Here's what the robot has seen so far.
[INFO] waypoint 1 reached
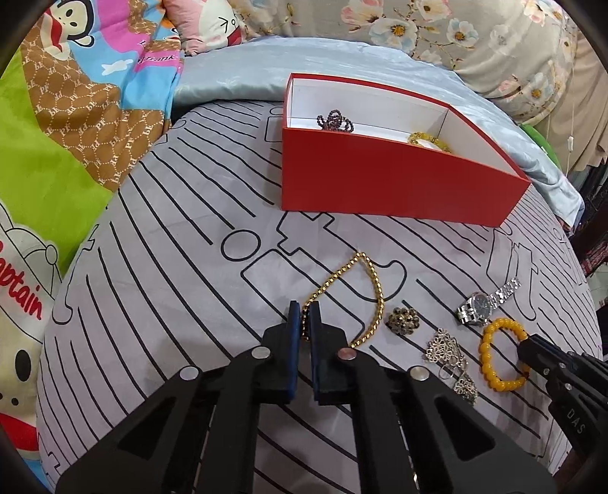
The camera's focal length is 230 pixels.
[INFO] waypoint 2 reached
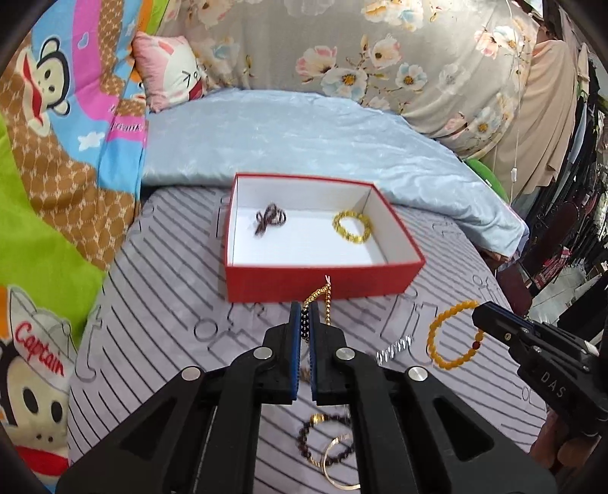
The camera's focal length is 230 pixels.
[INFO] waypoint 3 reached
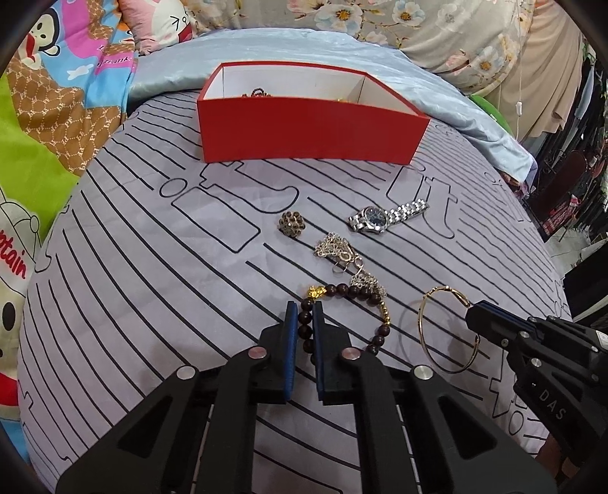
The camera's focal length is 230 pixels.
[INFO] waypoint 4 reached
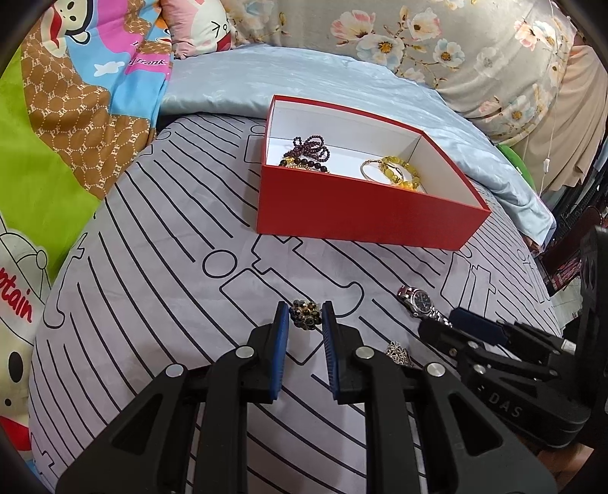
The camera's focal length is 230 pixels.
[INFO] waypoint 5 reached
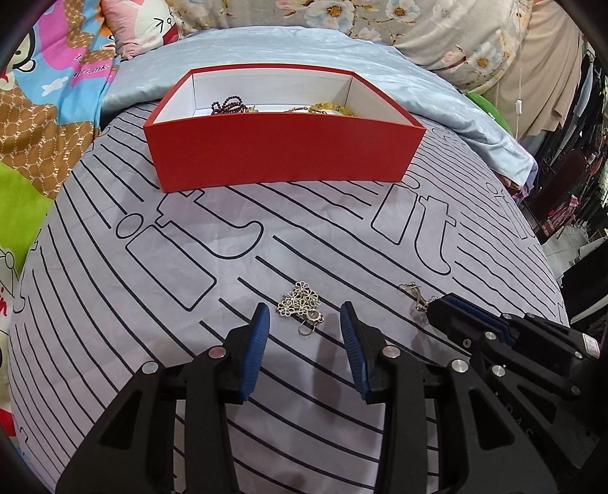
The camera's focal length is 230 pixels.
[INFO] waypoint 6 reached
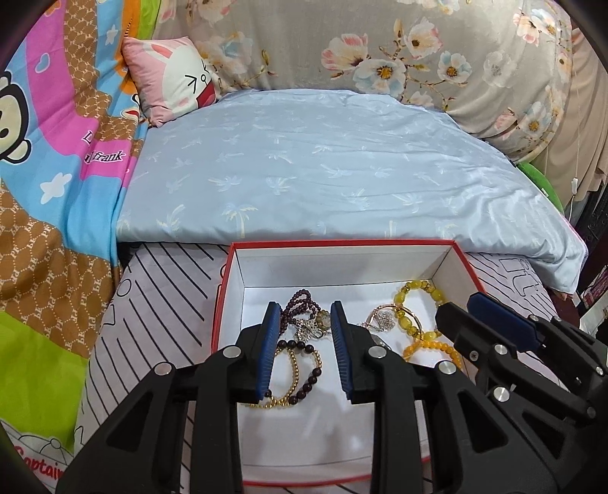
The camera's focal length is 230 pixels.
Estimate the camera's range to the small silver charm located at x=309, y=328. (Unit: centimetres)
20
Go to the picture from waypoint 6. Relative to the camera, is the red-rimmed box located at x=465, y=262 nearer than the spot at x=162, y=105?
yes
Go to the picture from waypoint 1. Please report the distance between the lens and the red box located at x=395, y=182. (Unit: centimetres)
15
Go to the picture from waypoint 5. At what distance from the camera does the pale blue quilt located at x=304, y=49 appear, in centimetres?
47
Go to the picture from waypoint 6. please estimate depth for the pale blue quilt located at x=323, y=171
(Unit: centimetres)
35
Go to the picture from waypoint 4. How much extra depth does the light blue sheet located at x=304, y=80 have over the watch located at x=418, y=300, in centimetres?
25
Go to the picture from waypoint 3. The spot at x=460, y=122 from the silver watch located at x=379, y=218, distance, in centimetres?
46
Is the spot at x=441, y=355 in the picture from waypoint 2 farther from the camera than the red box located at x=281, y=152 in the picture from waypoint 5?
yes
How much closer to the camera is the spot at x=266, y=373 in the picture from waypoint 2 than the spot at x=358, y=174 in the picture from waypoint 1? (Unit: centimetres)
7
